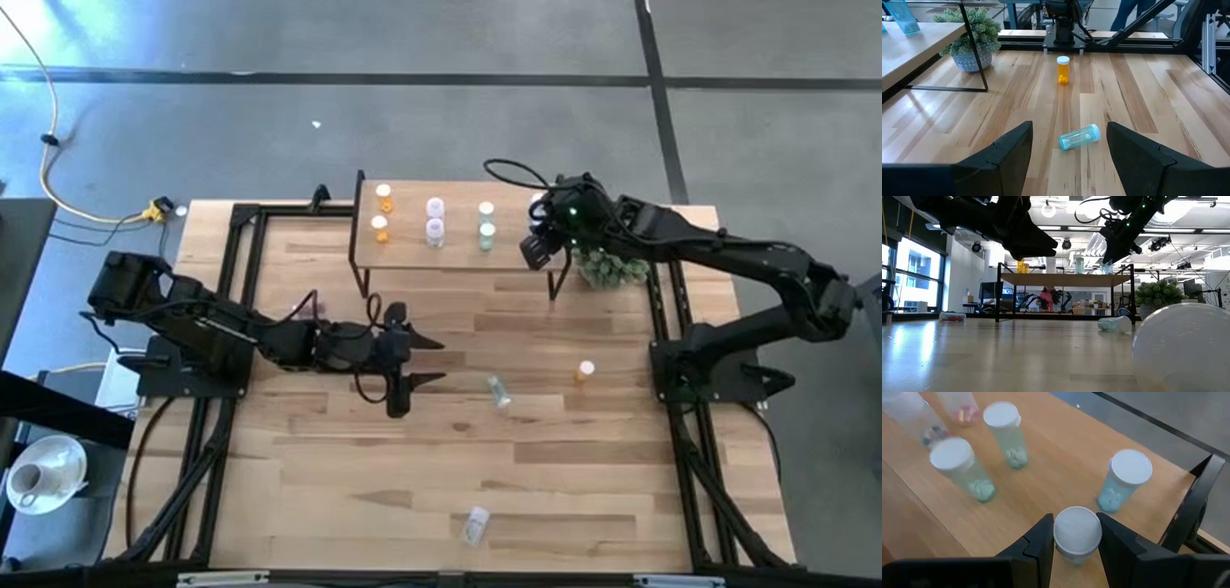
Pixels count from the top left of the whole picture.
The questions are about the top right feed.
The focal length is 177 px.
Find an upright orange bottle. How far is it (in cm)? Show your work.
Pixel: (1063, 70)
Edge pixels: (1063, 55), (1063, 84)
Apparent size = 84 - 55 = 29 px
Real size ~ 6.5 cm
Depth = focal length * real size / apparent size = 177 * 6.5 / 29 = 39.7 cm
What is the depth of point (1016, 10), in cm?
170.2
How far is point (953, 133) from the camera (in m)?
0.303
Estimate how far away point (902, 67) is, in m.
0.190
